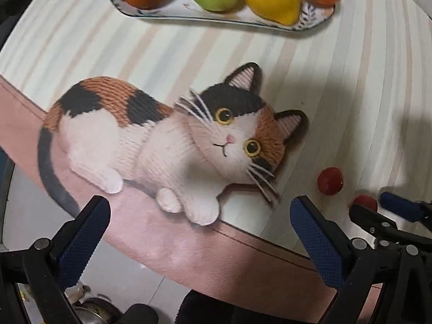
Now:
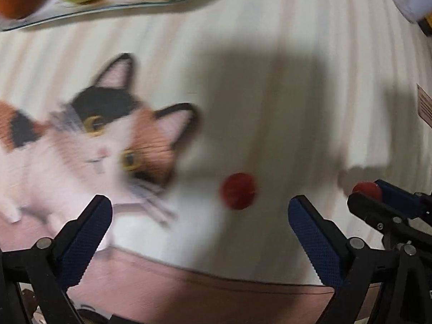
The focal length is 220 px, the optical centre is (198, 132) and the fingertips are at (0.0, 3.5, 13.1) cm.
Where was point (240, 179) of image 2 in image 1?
[333, 172]
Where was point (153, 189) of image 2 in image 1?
[266, 174]
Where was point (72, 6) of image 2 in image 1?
[202, 12]
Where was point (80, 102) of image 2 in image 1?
[210, 95]
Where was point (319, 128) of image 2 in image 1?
[382, 146]
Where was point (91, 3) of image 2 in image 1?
[221, 14]
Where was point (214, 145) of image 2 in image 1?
[314, 145]
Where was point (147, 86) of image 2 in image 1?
[267, 92]
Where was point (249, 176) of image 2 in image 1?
[339, 170]
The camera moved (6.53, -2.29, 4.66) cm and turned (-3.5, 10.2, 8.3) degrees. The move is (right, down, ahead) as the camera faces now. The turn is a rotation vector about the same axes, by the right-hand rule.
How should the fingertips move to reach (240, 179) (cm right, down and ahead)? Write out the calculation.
In image 1: (333, 172)
Lens distortion: too large to triangulate
Depth by eye: about 14.9 cm
Right of the camera = (x - centre x) * depth / focal length = (240 - 198) * 14.9 / 220 = 2.8 cm
Down from the camera = (y - centre y) * depth / focal length = (179 - 132) * 14.9 / 220 = 3.2 cm
Offset = (right, down, depth) - fingertips = (2.8, 3.2, 14.9) - (0.0, 3.5, 13.1) = (2.8, -0.3, 1.8) cm
Between the fingers? no
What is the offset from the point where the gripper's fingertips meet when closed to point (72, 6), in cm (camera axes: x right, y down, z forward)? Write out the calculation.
In image 1: (202, 12)
Lens distortion: too large to triangulate
Depth by eye: about 15.7 cm
Right of the camera: about -11.9 cm
Down from the camera: about -11.9 cm
Offset = (right, down, depth) - fingertips = (-11.9, -11.9, 15.7) - (0.0, 3.5, 13.1) = (-11.9, -15.4, 2.6) cm
Between the fingers? no
